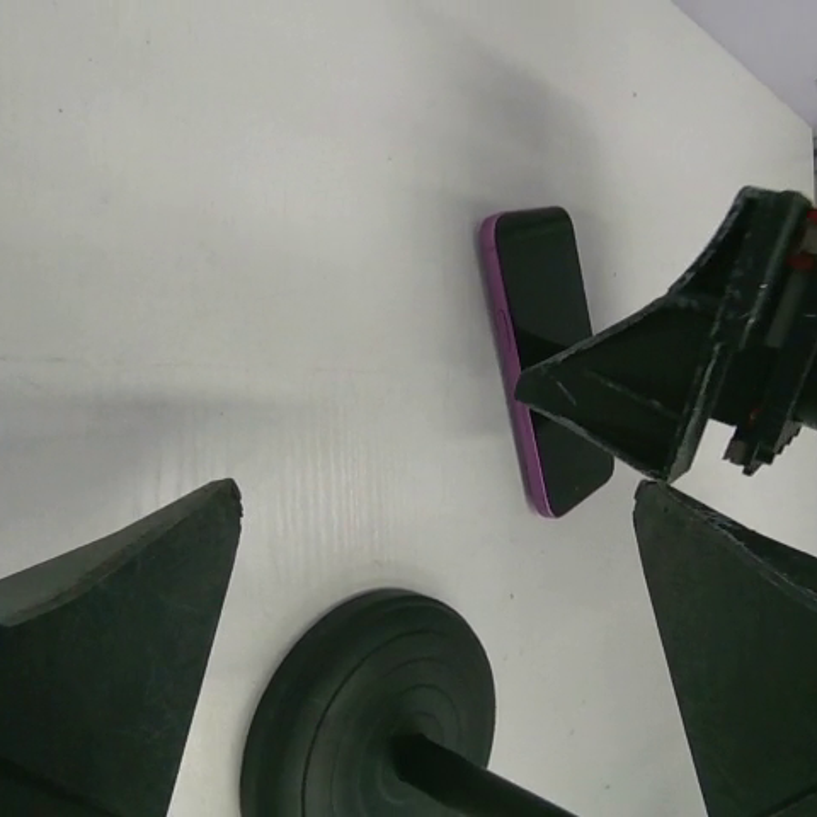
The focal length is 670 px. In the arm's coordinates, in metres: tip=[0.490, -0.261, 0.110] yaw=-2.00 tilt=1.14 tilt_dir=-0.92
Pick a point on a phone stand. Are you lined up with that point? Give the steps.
Phone stand: pixel (373, 724)
Where the gripper would land if lowered vertically: (229, 481)
Error right in the picture ~ 0.046 m
Error up in the picture ~ -0.086 m
Picture right, in the arm's axes = (cos(yaw), sin(yaw)) = (cos(-2.00), sin(-2.00)) = (-0.416, -0.909)
Picture up, in the arm's axes = (-sin(yaw), cos(yaw)) = (0.909, -0.416)
Move = error right * picture right + error up * picture up = 0.046 * (-0.416, -0.909) + (-0.086) * (0.909, -0.416) = (-0.097, -0.006) m
Goal = tip + move = (0.490, -0.261) + (-0.097, -0.006) = (0.393, -0.267) m
Length of the move = sqrt((-0.097)**2 + (-0.006)**2) = 0.097 m
Lined up (within 0.02 m)? 0.097 >= 0.02, so no
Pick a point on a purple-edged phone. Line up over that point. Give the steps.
Purple-edged phone: pixel (528, 245)
Where the gripper would land if lowered vertically: (229, 481)
Error right in the picture ~ 0.142 m
Error up in the picture ~ 0.105 m
Picture right, in the arm's axes = (cos(yaw), sin(yaw)) = (cos(-2.00), sin(-2.00)) = (-0.416, -0.909)
Picture up, in the arm's axes = (-sin(yaw), cos(yaw)) = (0.909, -0.416)
Move = error right * picture right + error up * picture up = 0.142 * (-0.416, -0.909) + 0.105 * (0.909, -0.416) = (0.036, -0.173) m
Goal = tip + move = (0.490, -0.261) + (0.036, -0.173) = (0.526, -0.434) m
Length of the move = sqrt(0.036**2 + (-0.173)**2) = 0.177 m
Lined up already (within 0.02 m)? 0.177 >= 0.02, so no
